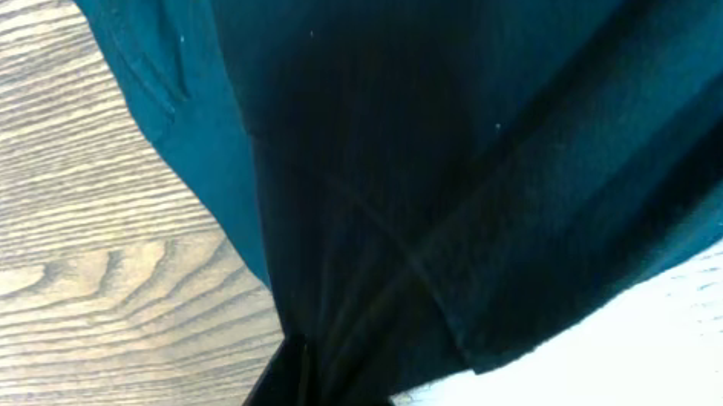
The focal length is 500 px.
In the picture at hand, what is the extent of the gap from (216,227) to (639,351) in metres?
0.182

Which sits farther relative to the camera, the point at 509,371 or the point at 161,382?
the point at 161,382

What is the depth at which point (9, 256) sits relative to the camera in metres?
0.230

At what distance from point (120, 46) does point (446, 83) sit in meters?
0.117

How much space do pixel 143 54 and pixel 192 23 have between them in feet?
0.071

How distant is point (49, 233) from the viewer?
220 millimetres

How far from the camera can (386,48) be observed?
167 millimetres

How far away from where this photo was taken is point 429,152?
0.582 feet

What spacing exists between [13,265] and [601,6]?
0.891ft

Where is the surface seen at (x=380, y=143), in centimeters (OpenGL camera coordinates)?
(0.6, 2.1, -17.7)

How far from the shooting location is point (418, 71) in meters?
0.169

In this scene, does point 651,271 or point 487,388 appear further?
point 487,388

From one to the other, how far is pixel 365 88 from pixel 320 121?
2.0 centimetres

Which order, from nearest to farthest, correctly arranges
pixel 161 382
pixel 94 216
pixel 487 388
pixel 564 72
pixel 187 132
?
pixel 564 72 → pixel 187 132 → pixel 94 216 → pixel 487 388 → pixel 161 382

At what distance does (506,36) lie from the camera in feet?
0.528

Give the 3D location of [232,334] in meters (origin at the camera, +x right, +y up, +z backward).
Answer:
(-0.062, -0.063, -0.237)

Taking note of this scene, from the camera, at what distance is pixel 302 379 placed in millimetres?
75

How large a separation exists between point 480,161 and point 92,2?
0.485ft

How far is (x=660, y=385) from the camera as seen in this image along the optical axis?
0.723ft

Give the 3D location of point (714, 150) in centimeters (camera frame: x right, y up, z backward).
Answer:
(11.2, 1.7, -16.5)

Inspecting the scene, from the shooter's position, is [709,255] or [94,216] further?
[94,216]

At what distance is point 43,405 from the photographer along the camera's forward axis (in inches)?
11.12

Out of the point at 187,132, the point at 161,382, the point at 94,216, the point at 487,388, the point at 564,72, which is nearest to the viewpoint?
the point at 564,72
